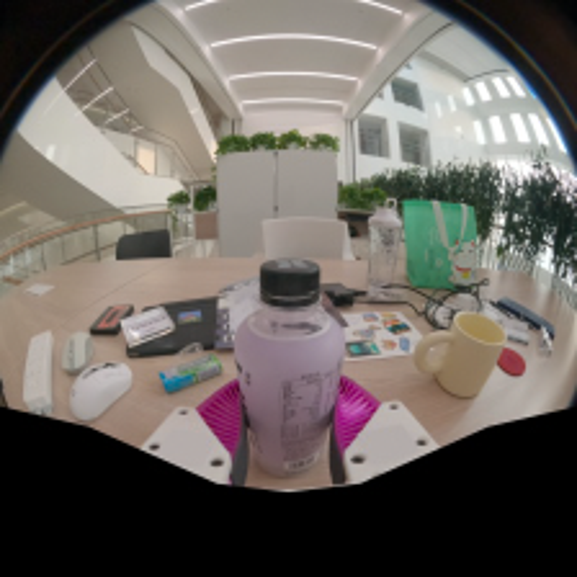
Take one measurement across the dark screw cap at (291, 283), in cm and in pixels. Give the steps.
Physical size ~ 2.3 cm
Endpoints: (261, 283), (320, 283)
Apparent size = 320 - 261 = 59 px
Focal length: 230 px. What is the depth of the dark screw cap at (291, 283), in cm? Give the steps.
Depth = focal length * physical size / apparent size = 230 * 2.3 / 59 = 9.0 cm
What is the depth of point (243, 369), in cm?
9.2
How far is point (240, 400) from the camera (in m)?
0.105
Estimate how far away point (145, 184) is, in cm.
350.5
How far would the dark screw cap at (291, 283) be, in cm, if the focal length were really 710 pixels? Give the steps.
Depth = focal length * physical size / apparent size = 710 * 2.3 / 59 = 27.7 cm
